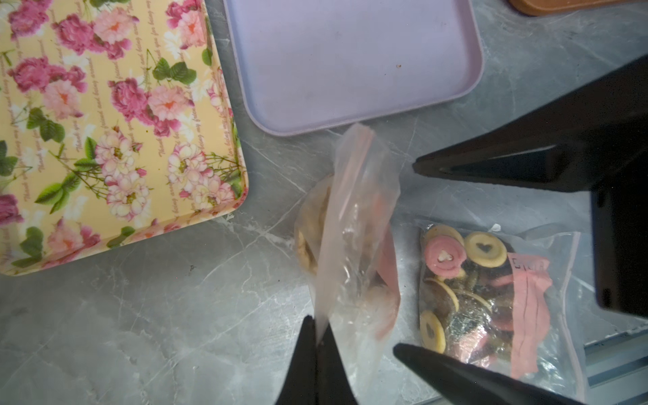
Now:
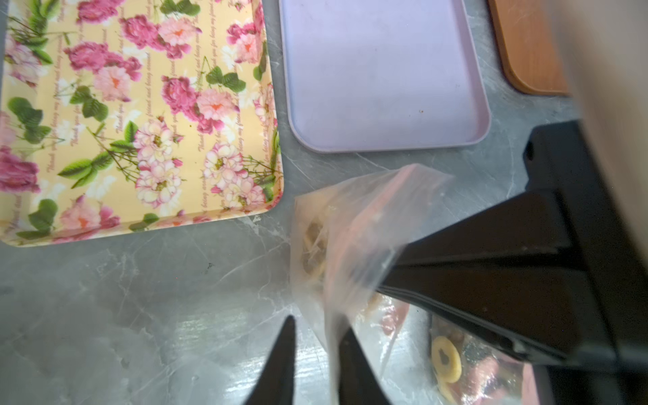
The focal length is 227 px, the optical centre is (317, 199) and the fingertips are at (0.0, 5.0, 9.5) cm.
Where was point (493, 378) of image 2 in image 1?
[478, 350]
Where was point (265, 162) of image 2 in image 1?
[229, 157]
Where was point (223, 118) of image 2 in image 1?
[178, 117]
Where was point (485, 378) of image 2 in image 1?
[470, 351]
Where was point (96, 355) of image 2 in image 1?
[107, 356]
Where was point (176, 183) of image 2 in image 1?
[144, 193]
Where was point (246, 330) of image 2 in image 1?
[235, 322]
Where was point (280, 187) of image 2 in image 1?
[245, 183]
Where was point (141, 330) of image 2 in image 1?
[141, 332]
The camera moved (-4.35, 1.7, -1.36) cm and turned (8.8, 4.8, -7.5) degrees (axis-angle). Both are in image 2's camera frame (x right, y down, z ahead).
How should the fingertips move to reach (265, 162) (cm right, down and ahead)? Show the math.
Match in image 1: (229, 157)
Lens distortion: small
Without the rotation = (229, 157) rotated by (-8.8, -4.8, 7.5) degrees = (213, 179)
Shift in x = 213 - 265 = -52 px
Pixels from centre = 213 - 317 = -104 px
Depth = (focal length * move right - pixels from centre * move ahead) / shift = (227 * (-4.35) - (-104) * (-1.36)) / (-52) = (-987.45 - 141.44) / (-52) = -1128.89 / (-52) = 21.7 cm
Right of the camera ~ -4.9 cm
Down from the camera ~ -3.2 cm
From the fingertips = (right, down, depth) - fingertips = (-4.9, -3.2, 21.7) - (0.0, 5.0, 9.5) = (-4.9, -8.2, 12.2) cm
Between the fingers? no
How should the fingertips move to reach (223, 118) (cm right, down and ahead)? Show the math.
Match in image 1: (178, 117)
Lens distortion: small
Without the rotation = (178, 117) rotated by (-8.8, -4.8, 7.5) degrees = (168, 133)
Shift in x = 168 - 223 = -55 px
Pixels from centre = 168 - 317 = -149 px
Depth = (focal length * move right - pixels from centre * move ahead) / shift = (227 * (-4.35) - (-149) * (-1.36)) / (-55) = (-987.45 - 202.64) / (-55) = -1190.09 / (-55) = 21.6 cm
Right of the camera ~ -8.9 cm
Down from the camera ~ -7.1 cm
From the fingertips = (right, down, depth) - fingertips = (-8.9, -7.1, 21.6) - (0.0, 5.0, 9.5) = (-8.9, -12.1, 12.1) cm
Between the fingers? no
